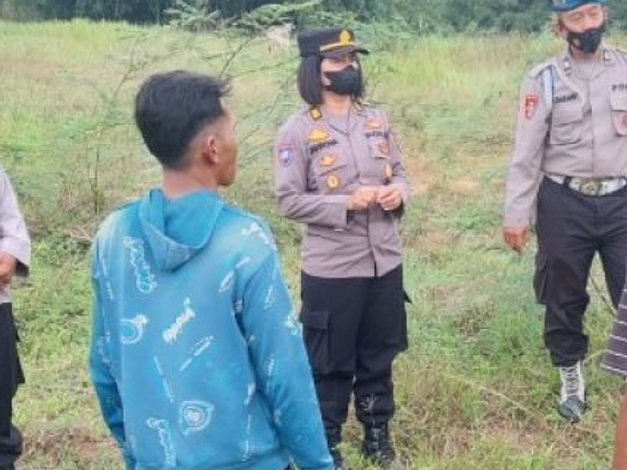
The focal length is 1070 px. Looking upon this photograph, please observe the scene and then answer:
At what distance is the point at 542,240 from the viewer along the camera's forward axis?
4.36m

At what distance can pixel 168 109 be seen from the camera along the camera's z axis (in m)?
2.22

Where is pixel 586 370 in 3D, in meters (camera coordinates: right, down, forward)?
(1.24, 0.62, 4.75)

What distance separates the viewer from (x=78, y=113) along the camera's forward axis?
10.2 metres

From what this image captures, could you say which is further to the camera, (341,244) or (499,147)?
(499,147)

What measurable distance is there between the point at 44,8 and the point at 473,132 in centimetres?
2376

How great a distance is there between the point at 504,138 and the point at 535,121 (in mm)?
6578

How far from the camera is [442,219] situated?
8.05 meters

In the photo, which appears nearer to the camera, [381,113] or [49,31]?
[381,113]

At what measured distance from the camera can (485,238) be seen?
721 cm

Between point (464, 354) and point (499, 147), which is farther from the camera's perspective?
point (499, 147)

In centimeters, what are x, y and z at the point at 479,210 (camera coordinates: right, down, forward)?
(115, -17, 728)

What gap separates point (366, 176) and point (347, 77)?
1.21ft

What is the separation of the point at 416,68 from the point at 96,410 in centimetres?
925

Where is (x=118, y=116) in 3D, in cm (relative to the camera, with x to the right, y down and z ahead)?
(-140, -86, 791)

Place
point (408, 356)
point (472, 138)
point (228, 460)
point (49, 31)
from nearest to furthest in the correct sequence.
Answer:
point (228, 460) < point (408, 356) < point (472, 138) < point (49, 31)

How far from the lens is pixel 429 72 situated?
43.2 ft

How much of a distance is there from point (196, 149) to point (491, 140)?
8.71 m

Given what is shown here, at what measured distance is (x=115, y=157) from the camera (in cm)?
836

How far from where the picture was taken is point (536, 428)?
4.31m

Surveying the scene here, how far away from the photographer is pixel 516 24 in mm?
27101

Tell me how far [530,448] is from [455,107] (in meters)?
7.13

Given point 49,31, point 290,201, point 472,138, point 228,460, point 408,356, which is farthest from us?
point 49,31
